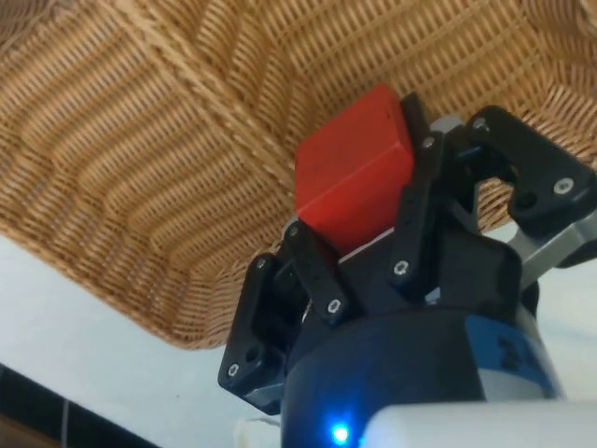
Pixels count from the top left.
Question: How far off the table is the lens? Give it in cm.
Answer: It's 32.5 centimetres up.

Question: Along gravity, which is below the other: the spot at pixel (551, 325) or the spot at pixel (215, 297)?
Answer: It's the spot at pixel (551, 325).

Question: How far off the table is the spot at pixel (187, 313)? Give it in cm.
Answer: It's 3.9 centimetres up.

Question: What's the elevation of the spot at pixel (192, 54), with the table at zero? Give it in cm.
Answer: Its height is 6.4 centimetres.

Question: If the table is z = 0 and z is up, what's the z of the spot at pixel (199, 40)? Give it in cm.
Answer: Its height is 5.4 centimetres.

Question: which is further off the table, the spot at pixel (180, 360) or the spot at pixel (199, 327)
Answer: It's the spot at pixel (199, 327).

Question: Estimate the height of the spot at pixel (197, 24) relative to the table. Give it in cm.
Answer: It's 4.8 centimetres up.

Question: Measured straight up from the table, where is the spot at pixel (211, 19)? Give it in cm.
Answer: Its height is 3.8 centimetres.

